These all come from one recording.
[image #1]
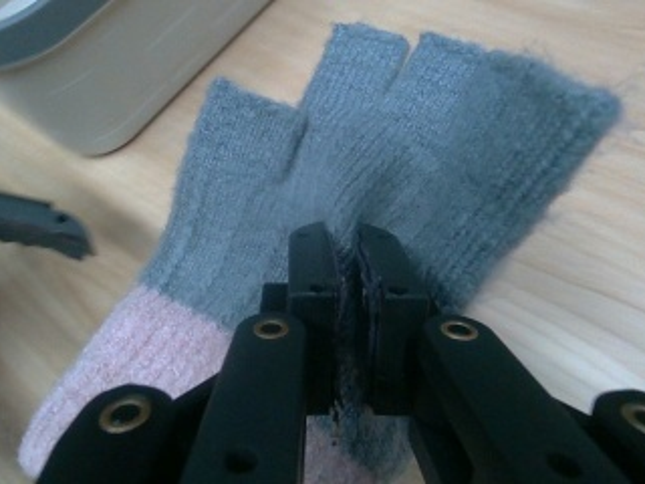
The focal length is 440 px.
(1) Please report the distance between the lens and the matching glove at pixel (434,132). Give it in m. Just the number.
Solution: 0.105
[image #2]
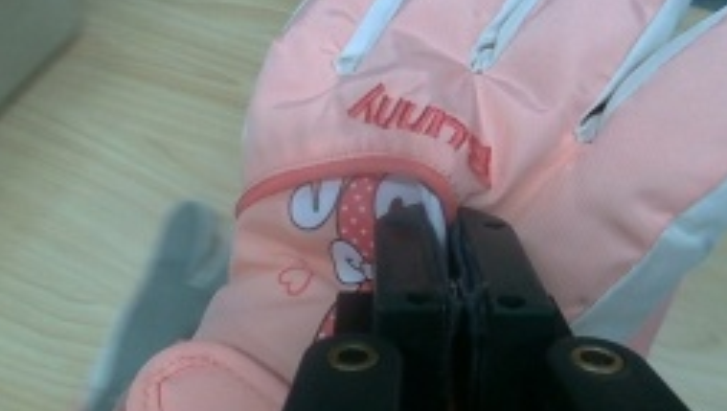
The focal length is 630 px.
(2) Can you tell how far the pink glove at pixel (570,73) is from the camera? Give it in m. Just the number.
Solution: 0.118
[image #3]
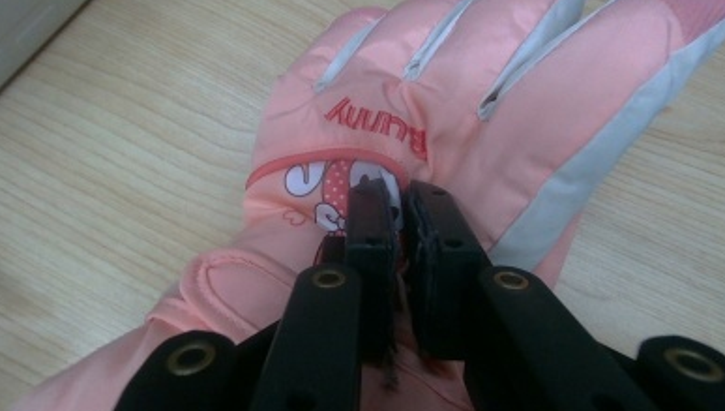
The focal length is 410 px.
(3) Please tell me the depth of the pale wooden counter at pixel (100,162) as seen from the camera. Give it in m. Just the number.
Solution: 0.174
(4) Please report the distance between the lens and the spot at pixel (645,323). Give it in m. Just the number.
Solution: 0.151
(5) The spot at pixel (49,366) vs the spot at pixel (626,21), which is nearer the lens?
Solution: spot at pixel (626,21)
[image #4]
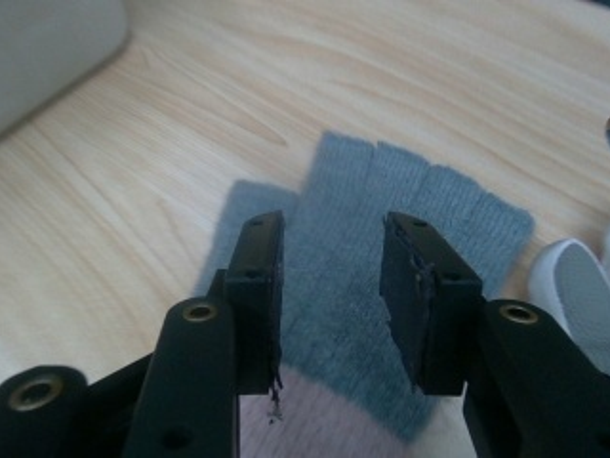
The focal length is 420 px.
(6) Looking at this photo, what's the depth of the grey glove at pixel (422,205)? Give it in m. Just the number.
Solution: 0.166
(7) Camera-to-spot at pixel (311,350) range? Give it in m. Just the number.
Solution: 0.140
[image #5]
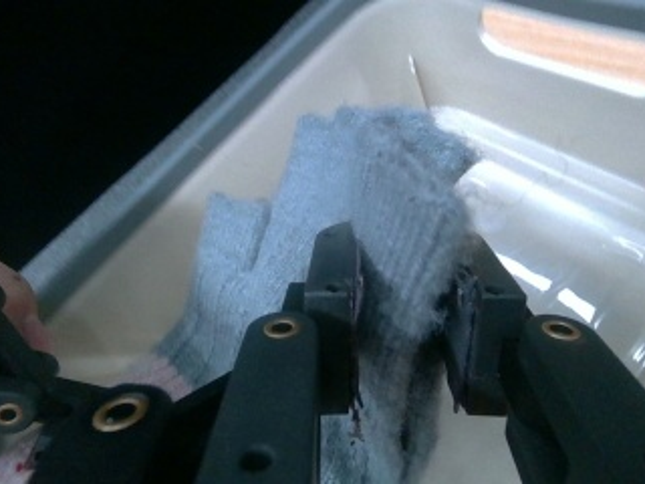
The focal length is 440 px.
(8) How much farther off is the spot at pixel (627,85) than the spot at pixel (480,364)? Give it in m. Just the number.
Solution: 0.081
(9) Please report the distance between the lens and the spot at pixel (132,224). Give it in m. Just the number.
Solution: 0.199
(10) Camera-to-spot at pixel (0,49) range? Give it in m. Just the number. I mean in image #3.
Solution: 0.176
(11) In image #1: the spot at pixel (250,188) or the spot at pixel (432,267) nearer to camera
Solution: spot at pixel (432,267)
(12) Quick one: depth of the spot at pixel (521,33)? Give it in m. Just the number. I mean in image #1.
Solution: 0.251
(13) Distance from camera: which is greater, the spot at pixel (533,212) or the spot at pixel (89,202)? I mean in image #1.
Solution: spot at pixel (89,202)
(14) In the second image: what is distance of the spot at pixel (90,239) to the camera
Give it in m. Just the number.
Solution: 0.308
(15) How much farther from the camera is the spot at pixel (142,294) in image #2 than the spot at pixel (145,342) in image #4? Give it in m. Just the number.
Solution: 0.143
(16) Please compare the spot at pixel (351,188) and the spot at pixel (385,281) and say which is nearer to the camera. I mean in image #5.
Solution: spot at pixel (385,281)
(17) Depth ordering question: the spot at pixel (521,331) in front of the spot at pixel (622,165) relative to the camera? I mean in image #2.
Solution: yes
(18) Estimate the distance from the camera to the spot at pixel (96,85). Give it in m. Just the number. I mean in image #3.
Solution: 0.187
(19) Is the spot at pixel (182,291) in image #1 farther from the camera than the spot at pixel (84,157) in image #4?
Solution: no
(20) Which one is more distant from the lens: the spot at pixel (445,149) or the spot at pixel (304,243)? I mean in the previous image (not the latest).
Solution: spot at pixel (445,149)
